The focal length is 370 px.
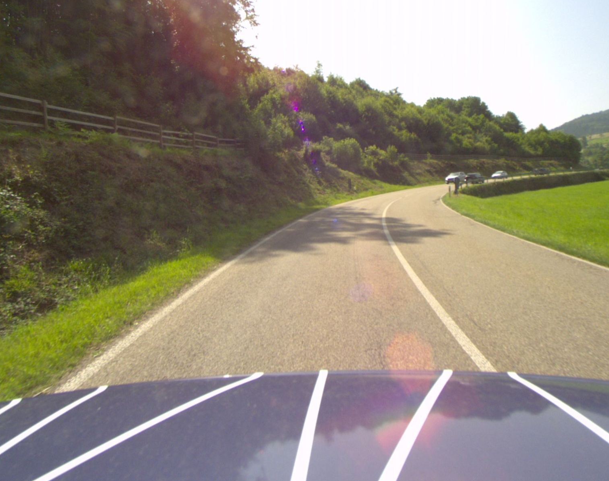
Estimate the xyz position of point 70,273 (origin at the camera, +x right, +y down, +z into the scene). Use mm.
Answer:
(-4238, 564, 7118)

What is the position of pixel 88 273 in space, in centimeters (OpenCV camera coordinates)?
(-405, 58, 733)

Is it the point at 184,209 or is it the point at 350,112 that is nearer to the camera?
the point at 184,209

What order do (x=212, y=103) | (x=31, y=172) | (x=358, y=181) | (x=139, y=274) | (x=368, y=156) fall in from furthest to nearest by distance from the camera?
(x=368, y=156)
(x=358, y=181)
(x=212, y=103)
(x=31, y=172)
(x=139, y=274)

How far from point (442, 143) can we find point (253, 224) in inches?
2630

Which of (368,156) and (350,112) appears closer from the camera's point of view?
(368,156)

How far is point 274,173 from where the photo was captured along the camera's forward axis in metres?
24.8

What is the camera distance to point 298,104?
186 feet

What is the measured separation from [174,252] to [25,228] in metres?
3.32

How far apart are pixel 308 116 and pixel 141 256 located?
4730 cm

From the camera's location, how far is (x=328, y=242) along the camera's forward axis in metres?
10.0

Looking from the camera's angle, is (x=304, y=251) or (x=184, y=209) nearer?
(x=304, y=251)

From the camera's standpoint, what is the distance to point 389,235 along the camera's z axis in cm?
1084

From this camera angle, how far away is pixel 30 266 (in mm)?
6815

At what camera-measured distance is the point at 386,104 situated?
242 feet

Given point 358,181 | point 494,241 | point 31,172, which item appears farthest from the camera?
point 358,181

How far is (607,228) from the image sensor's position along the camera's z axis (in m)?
17.7

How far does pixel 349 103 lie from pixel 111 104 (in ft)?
173

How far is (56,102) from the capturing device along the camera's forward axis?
15.0 metres

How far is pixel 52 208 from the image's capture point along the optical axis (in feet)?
27.0

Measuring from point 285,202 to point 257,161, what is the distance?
3.74 meters

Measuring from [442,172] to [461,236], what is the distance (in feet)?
187

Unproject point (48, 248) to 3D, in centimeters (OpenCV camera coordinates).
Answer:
(-483, 11, 736)
